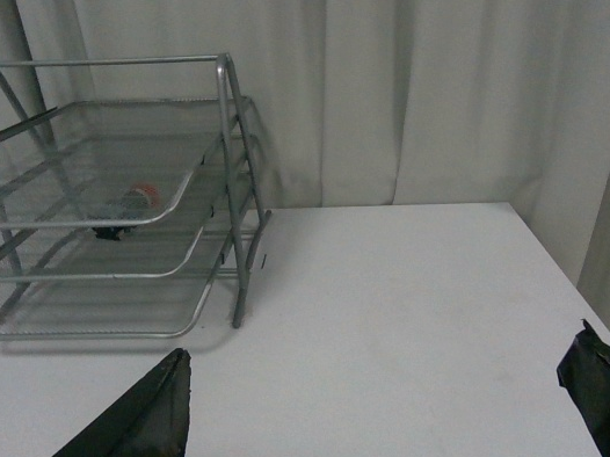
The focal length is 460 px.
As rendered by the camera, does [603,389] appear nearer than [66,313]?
Yes

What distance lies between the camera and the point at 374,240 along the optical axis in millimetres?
651

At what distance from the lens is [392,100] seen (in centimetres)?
65.0

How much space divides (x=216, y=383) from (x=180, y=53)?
0.432 m

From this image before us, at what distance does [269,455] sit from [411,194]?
0.472 metres

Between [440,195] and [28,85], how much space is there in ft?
1.984

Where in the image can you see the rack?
(231, 137)

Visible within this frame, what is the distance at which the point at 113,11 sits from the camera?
0.605m

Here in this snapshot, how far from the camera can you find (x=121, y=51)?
0.630m

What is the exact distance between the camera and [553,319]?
0.492 meters

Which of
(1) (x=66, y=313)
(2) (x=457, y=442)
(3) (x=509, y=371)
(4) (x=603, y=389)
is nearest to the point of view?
(4) (x=603, y=389)

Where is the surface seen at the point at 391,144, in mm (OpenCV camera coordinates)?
(128, -124, 684)

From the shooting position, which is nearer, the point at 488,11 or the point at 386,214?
the point at 488,11

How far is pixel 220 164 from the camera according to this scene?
1.702 feet

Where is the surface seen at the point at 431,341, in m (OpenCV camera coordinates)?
(0.132, 0.118, 0.472)

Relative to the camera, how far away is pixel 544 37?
0.601 metres

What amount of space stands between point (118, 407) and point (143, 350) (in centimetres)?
43.4

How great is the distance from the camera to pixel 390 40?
23.82 inches
